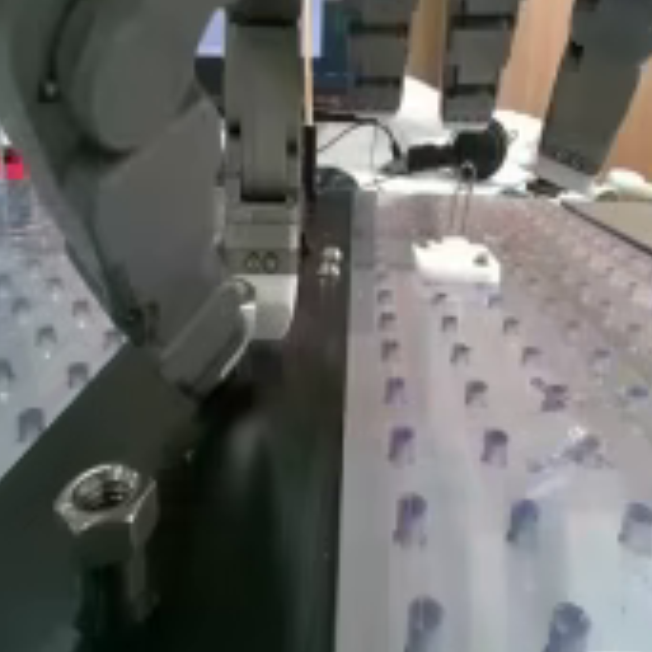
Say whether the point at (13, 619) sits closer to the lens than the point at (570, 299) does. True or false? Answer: true
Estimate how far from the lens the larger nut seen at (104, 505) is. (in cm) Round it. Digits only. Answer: 8
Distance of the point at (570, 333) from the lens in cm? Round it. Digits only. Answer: 19
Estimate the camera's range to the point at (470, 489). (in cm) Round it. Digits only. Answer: 12
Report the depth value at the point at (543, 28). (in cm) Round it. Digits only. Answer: 233
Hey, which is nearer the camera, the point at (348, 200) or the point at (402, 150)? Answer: point at (348, 200)
